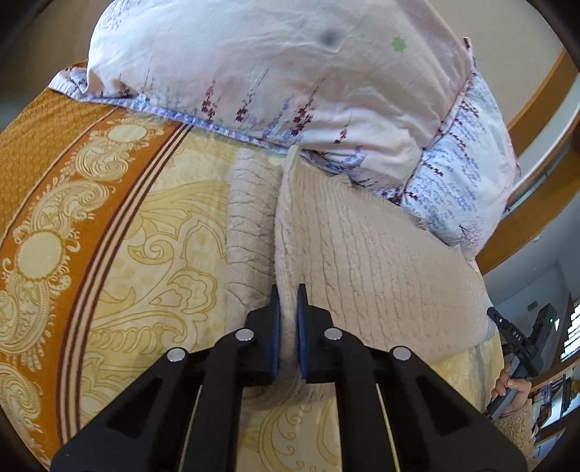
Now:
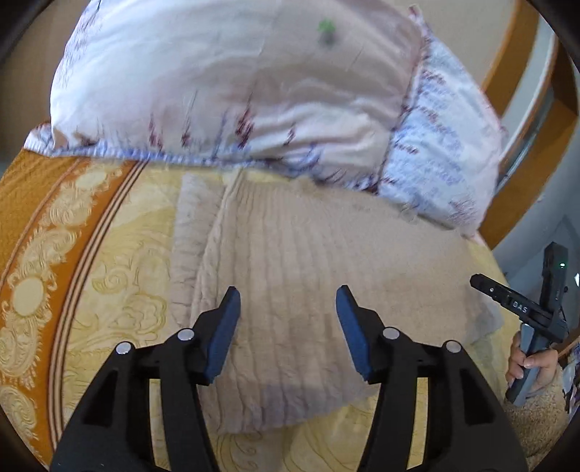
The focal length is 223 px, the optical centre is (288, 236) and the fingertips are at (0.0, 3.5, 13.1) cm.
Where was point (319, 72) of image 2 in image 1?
[381, 83]
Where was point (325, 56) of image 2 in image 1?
[391, 70]
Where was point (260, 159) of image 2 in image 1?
[304, 150]
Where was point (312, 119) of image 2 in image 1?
[363, 125]
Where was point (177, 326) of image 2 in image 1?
[239, 308]
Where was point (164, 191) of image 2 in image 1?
[211, 162]
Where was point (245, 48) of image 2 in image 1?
[325, 42]
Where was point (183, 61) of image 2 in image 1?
[262, 35]
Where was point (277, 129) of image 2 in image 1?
[331, 126]
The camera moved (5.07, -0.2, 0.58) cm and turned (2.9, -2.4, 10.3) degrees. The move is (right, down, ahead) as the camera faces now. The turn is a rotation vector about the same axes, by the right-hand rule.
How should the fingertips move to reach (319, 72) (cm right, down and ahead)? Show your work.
Same point in image 1: (381, 83)
Lens distortion: too large to triangulate
Estimated depth ≈ 20.1 cm
Right of the camera ≈ 3.5 cm
Down from the camera ≈ -18.7 cm
From the fingertips = (right, down, depth) - fingertips = (3.5, -18.7, 20.1) - (0.0, 3.5, 13.1) = (3.5, -22.2, 7.0) cm
Is that point where the fingertips would close? no
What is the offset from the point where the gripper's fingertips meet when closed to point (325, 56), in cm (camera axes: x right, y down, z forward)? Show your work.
Same point in image 1: (391, 70)
Lens distortion: too large to triangulate
Estimated depth ≈ 18.7 cm
Right of the camera ≈ 4.1 cm
Down from the camera ≈ -20.2 cm
From the fingertips = (right, down, depth) - fingertips = (4.1, -20.2, 18.7) - (0.0, 3.5, 13.1) = (4.1, -23.7, 5.6) cm
Is that point where the fingertips would close? no
